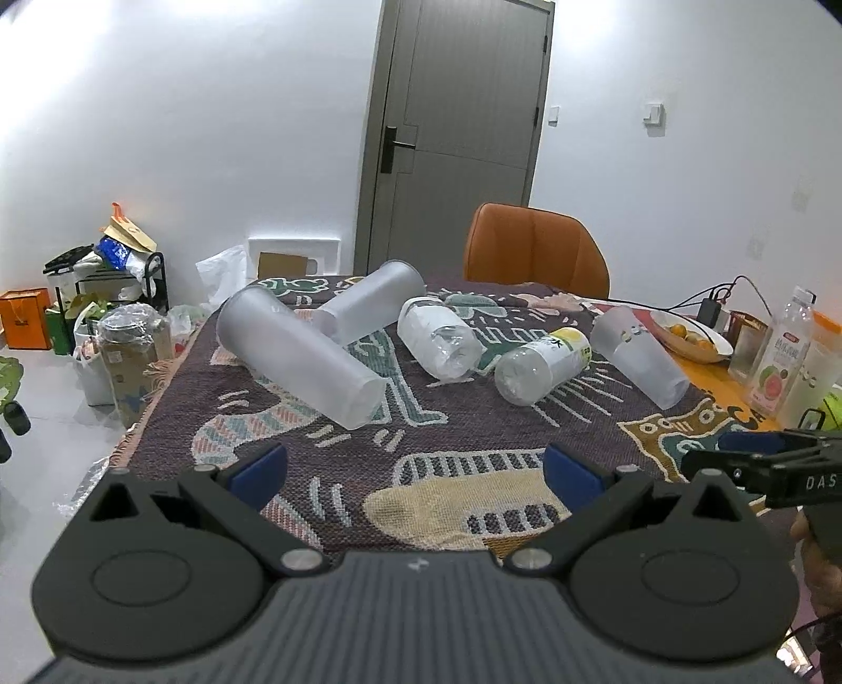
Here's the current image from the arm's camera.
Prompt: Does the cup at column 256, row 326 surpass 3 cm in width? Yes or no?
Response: yes

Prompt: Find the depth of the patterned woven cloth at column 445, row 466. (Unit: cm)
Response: 32.3 cm

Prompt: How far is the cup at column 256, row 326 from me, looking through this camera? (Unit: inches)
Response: 14.4 in

